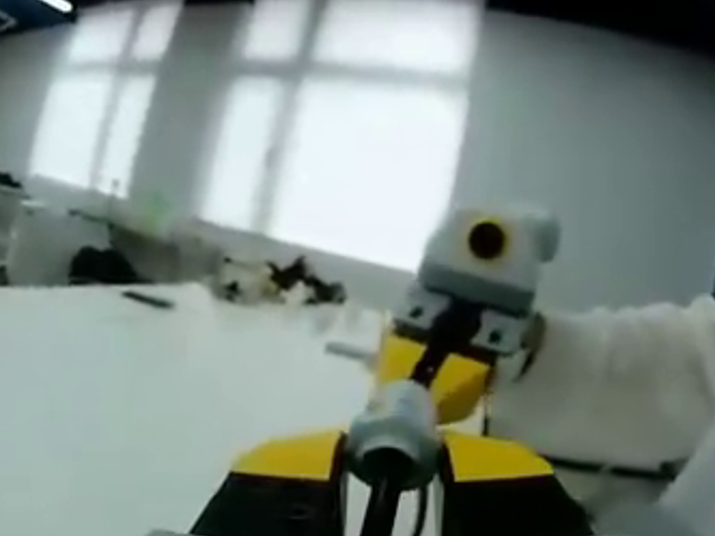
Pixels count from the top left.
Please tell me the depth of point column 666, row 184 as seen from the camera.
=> Roughly 1.94 m.
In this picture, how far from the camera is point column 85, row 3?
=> Estimated at 3.17 m.
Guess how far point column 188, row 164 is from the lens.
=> It's 2.80 m away.
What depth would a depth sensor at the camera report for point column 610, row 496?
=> That's 1.30 m.
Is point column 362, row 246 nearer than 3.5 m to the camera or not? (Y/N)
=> Y
